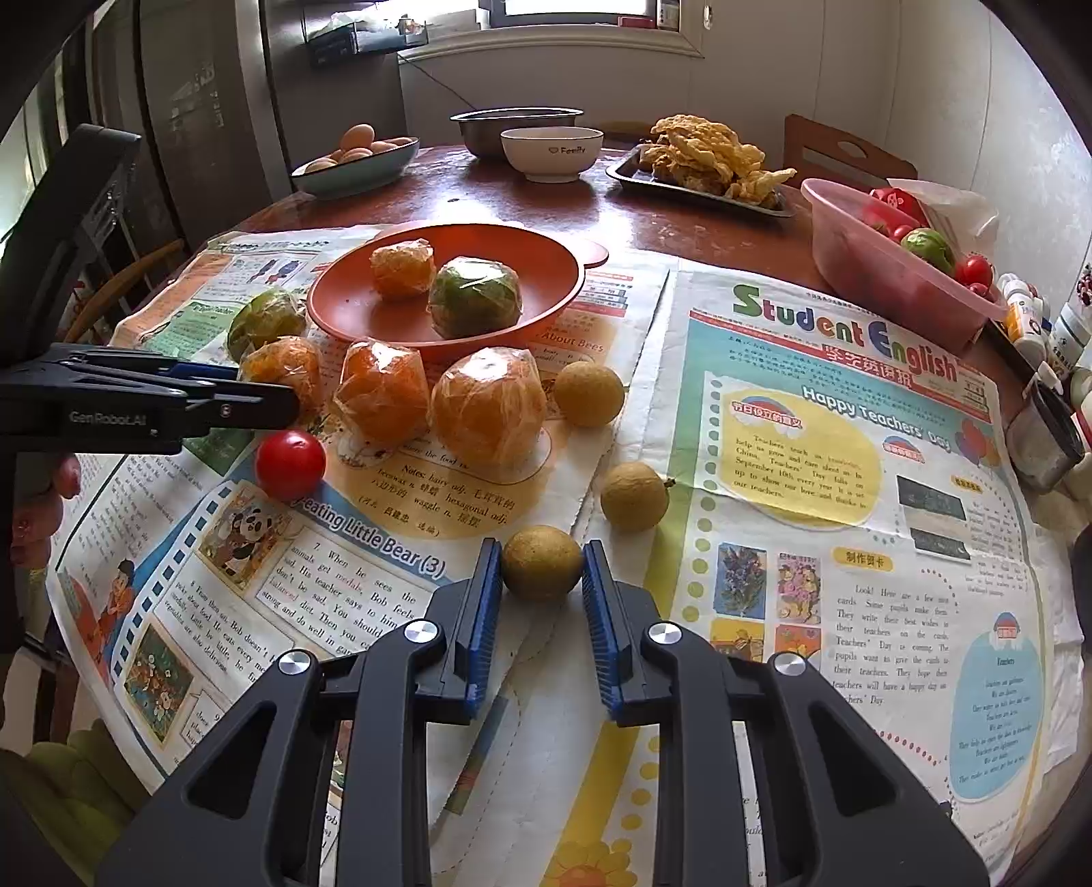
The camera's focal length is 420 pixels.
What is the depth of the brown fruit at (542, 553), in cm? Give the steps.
Real size ≈ 2.2 cm
Endpoints: (542, 525), (542, 602)
Size in pixels = 602 − 525 = 77 px
Depth = focal length × real size / size in pixels = 420 × 2.2 / 77 = 12.0 cm
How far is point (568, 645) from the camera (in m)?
0.116
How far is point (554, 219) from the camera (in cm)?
32.0
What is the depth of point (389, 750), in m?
0.048
